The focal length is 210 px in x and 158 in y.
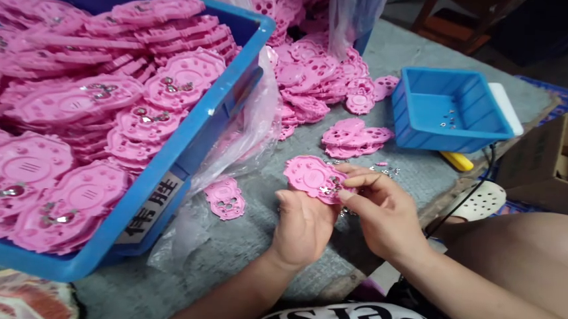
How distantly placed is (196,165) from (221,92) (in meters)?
0.122

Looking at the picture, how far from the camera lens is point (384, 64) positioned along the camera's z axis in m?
0.479

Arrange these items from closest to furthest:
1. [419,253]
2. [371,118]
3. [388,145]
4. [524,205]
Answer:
[419,253], [388,145], [371,118], [524,205]

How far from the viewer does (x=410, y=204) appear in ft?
0.643

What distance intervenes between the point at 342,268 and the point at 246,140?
27.7 centimetres

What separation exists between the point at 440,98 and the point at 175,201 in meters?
0.503

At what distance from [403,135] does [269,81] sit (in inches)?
9.53

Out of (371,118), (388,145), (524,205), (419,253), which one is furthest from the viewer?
(524,205)

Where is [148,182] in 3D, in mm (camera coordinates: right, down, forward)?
(-118, 27, 183)

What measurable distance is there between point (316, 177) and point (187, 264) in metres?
0.242

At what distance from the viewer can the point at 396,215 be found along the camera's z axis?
7.09 inches

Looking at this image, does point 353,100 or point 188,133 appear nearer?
point 188,133

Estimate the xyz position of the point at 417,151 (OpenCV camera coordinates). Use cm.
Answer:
(22.8, -1.6, 35.8)

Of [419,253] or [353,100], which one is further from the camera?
[353,100]

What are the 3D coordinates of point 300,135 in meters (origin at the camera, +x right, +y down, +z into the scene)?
(0.029, -0.052, 0.387)

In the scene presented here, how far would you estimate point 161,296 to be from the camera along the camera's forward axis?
24.3 centimetres

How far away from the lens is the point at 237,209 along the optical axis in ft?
0.999

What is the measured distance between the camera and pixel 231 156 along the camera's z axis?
31.0 centimetres

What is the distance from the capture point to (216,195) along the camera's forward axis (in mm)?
322

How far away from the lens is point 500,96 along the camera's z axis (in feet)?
1.280

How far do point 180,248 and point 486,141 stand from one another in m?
0.450

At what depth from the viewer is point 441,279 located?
0.545 ft

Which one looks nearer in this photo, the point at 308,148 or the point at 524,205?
the point at 308,148
